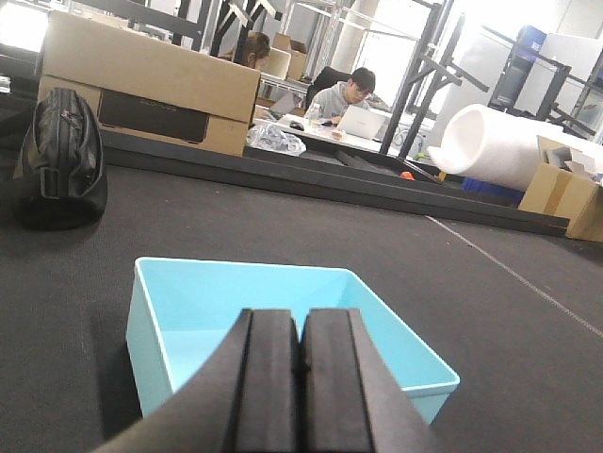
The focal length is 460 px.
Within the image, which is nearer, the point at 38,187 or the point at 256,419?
the point at 256,419

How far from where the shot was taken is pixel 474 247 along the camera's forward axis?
1.282 meters

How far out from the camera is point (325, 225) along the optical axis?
1090 mm

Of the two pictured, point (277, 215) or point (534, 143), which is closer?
point (277, 215)

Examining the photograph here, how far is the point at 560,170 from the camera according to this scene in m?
1.803

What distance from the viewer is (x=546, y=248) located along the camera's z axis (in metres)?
1.525

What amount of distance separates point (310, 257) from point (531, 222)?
1157 millimetres

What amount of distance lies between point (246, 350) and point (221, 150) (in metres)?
1.095

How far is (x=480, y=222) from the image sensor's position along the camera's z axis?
1.575 metres

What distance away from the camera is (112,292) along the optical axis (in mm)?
606

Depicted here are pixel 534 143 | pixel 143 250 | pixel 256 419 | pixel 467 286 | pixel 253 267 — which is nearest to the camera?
pixel 256 419

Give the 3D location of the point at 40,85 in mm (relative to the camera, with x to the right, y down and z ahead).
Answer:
(-475, -235, 897)

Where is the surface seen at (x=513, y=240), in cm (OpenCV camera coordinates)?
(70.2, 10.0, 147.9)

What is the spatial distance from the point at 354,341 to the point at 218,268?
1.522ft

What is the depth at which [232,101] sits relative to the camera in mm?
1115

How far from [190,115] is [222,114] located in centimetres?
7.5

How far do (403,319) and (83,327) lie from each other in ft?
1.633

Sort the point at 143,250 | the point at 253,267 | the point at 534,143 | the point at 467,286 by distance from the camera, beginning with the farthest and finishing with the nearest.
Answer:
the point at 534,143
the point at 467,286
the point at 143,250
the point at 253,267

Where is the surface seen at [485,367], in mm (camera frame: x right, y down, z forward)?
(299, 243, 720)

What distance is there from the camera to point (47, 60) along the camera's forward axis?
942 millimetres

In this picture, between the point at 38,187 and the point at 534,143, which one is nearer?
the point at 38,187

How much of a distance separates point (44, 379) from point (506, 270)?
42.25 inches

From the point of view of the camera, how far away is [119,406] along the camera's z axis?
433mm
